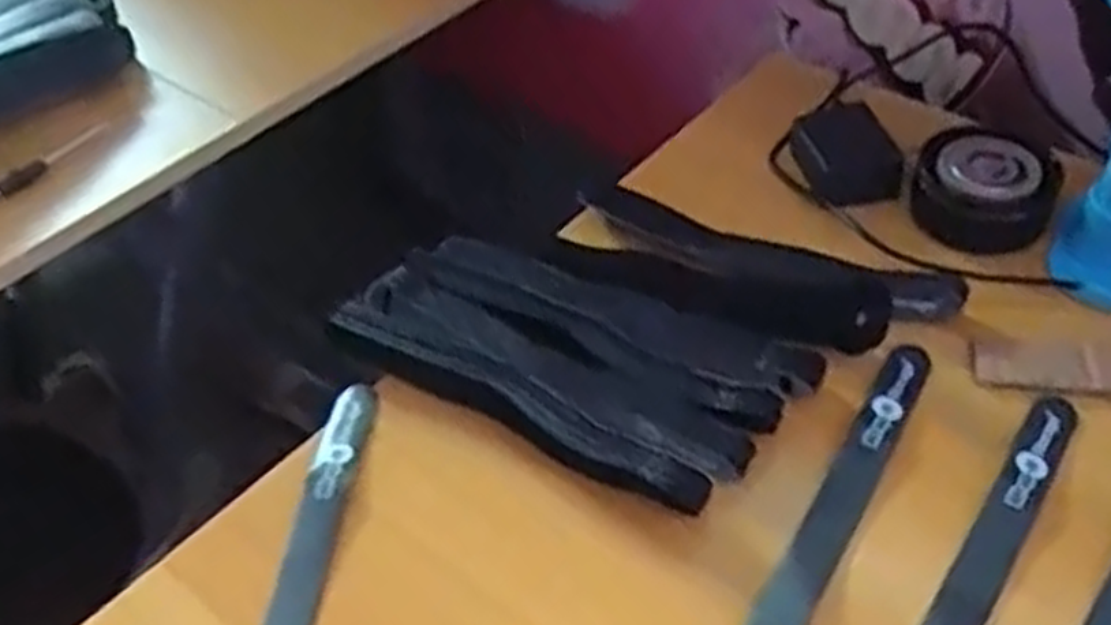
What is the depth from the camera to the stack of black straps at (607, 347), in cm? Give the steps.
Edge pixels: (354, 297), (766, 433)
True span across the view ≈ 19.9 cm
Span in pixels = sqrt((766 - 354)^2 + (433 - 297)^2) = 434 px
Focal length ≈ 1070 px
Depth = focal length * true span / span in pixels = 1070 * 19.9 / 434 = 49.1 cm
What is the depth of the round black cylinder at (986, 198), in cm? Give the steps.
Edge pixels: (910, 188), (1060, 188)
True span across the view ≈ 8.0 cm
Span in pixels = 1060 - 910 = 150 px
Depth = focal length * true span / span in pixels = 1070 * 8.0 / 150 = 57.1 cm
